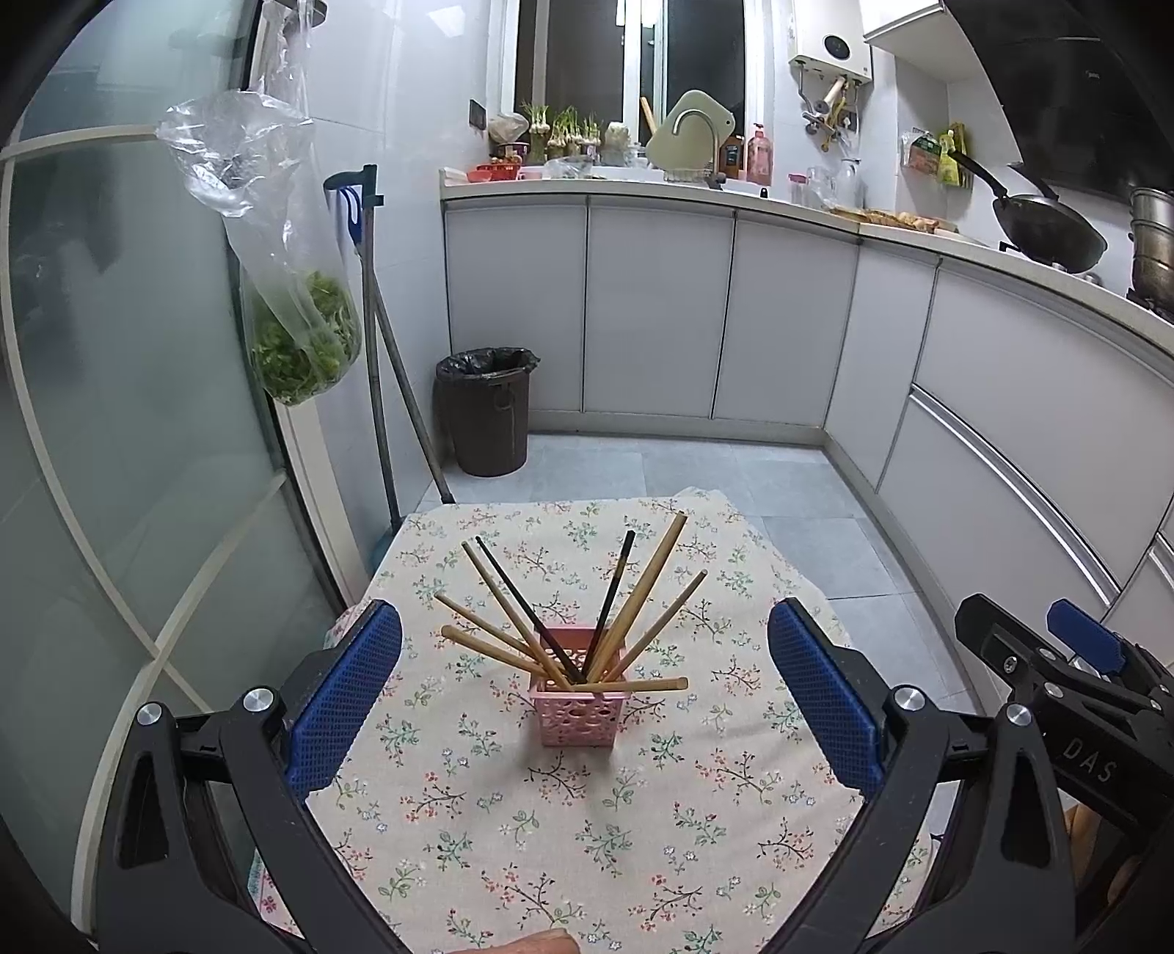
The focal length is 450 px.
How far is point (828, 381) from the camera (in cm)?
130.4
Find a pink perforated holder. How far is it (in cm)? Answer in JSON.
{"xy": [580, 698], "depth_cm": 31.9}
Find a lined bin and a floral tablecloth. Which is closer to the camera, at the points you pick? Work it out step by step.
Lined bin: at (486, 412), depth: about 114.0 cm
Floral tablecloth: at (514, 823), depth: about 30.4 cm
Depths: 30.4 < 114.0
Answer: floral tablecloth
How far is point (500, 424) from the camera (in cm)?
117.4
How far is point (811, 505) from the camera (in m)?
1.18
